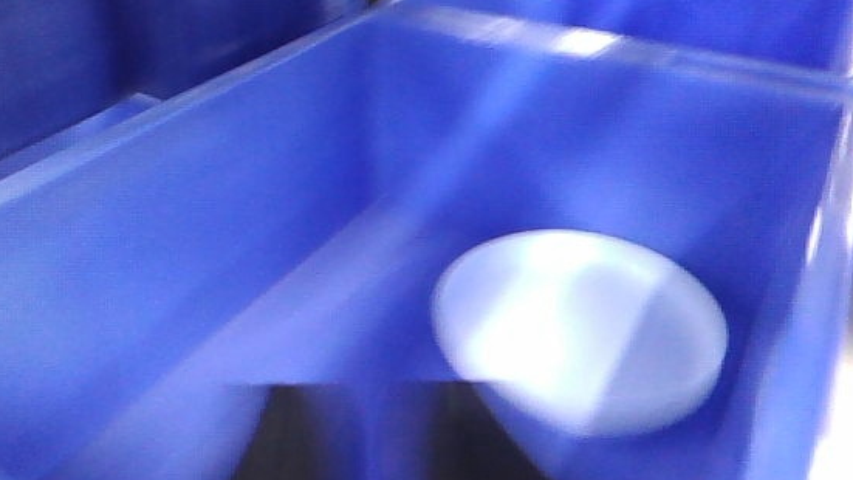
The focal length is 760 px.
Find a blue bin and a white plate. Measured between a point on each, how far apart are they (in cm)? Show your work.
Blue bin: pixel (180, 279), depth ≈ 47.4 cm
White plate: pixel (579, 329), depth ≈ 50.2 cm
Gap across the image ≈ 25.7 cm
Depth gap = 50.2 - 47.4 = 2.8 cm
Straight-line distance = sqrt(gap across the image^2 + depth gap^2) = sqrt(25.7^2 + 2.8^2) = 25.9 cm
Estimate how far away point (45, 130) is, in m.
0.73
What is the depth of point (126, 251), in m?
0.43
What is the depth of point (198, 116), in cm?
45.1
